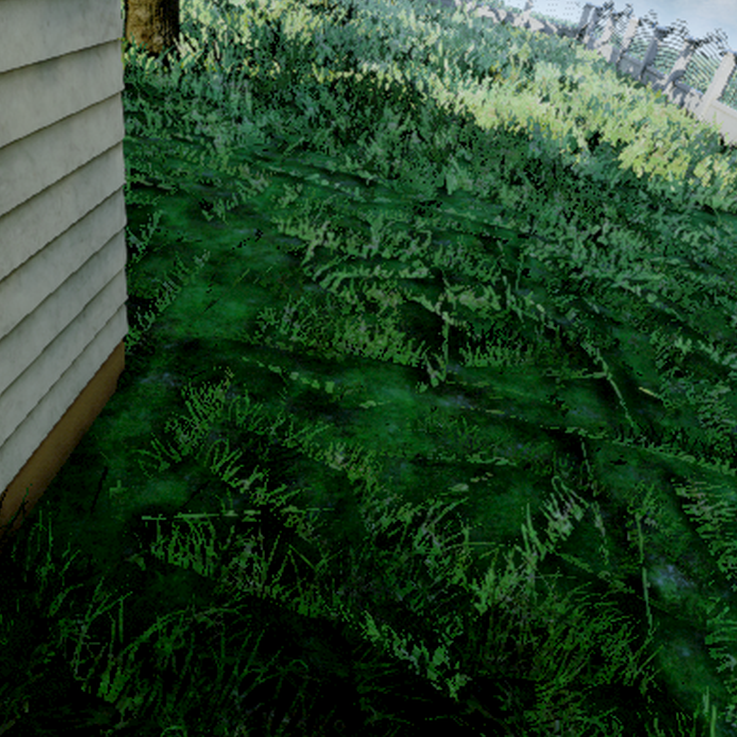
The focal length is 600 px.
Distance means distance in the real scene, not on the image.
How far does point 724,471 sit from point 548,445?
4.59 feet

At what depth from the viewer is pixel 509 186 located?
933cm

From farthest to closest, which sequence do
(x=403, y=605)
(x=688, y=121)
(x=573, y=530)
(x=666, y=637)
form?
(x=688, y=121) > (x=573, y=530) > (x=666, y=637) > (x=403, y=605)

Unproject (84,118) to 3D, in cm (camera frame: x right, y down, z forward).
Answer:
(-129, -115, 274)

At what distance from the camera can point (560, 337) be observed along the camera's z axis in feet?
18.9

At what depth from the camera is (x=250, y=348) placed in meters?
4.68

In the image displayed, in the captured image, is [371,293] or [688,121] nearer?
[371,293]

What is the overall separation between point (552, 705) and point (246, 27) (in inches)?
624

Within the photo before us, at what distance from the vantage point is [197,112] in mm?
9118

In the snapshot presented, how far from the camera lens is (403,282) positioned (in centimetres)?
603

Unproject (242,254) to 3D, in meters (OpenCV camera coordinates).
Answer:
(-1.20, -1.12, 5.84)

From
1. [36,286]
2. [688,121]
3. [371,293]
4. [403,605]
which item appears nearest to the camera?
[36,286]

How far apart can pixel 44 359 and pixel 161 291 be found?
7.23ft

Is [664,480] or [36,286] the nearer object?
[36,286]

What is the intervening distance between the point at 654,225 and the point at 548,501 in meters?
7.12

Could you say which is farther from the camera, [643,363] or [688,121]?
[688,121]

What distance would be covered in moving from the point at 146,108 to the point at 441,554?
7.77 metres

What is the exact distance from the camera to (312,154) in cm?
865

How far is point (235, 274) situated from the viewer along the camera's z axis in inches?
217

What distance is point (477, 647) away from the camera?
122 inches

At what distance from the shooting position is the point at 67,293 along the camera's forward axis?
9.84 feet

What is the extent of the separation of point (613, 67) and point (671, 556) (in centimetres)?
2703

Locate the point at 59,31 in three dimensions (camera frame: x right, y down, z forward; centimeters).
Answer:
(-123, -135, 237)
